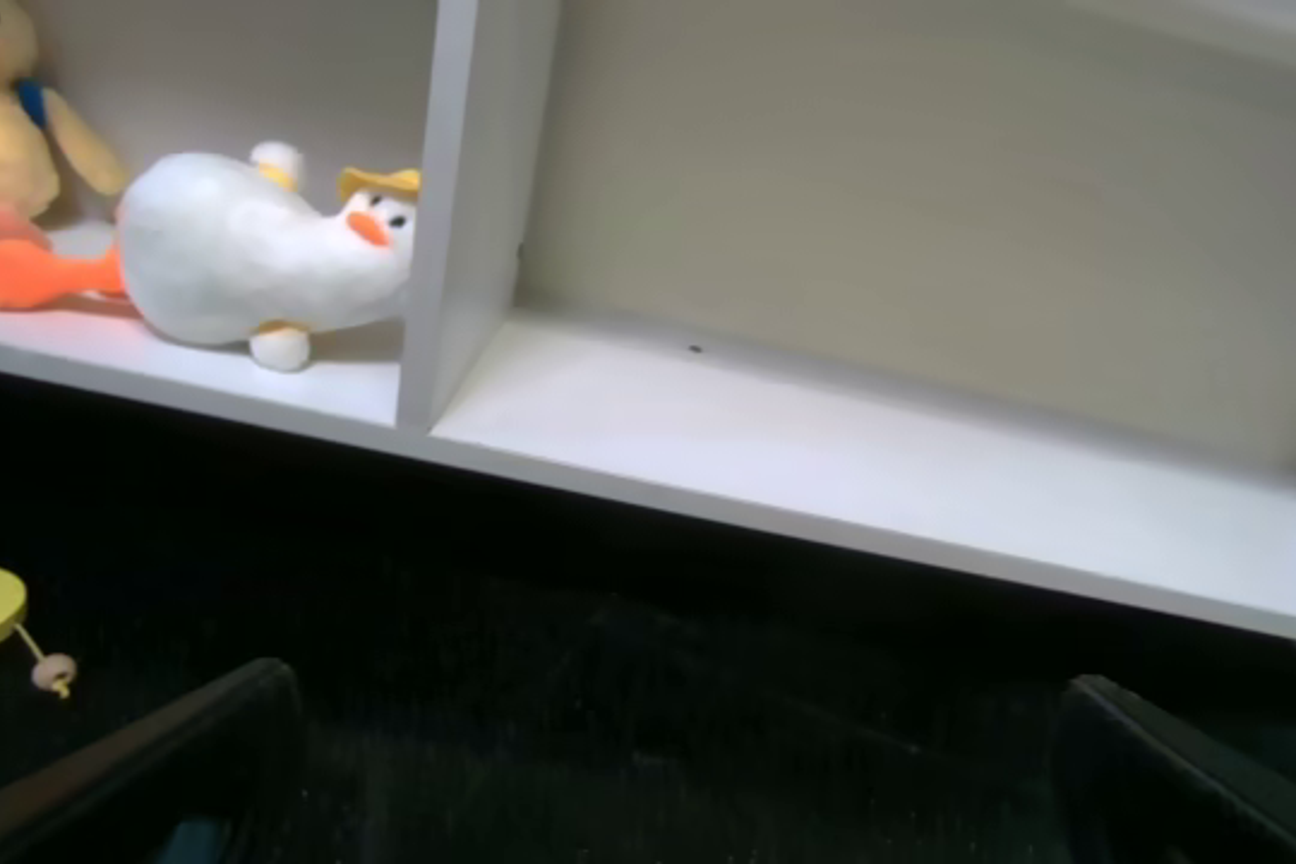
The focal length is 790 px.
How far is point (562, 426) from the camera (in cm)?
33.0
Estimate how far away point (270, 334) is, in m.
0.310
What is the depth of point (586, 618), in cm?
35.8
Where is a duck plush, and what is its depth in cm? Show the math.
Position in the image: (241, 267)
Edges: (174, 339), (211, 154)
Size in the image = √((211 − 174)² + (339 − 154)²) = 189 px
True size ≈ 7.4 cm
Depth = focal length × true size ÷ size in the image = 790 × 7.4 ÷ 189 = 30.9 cm
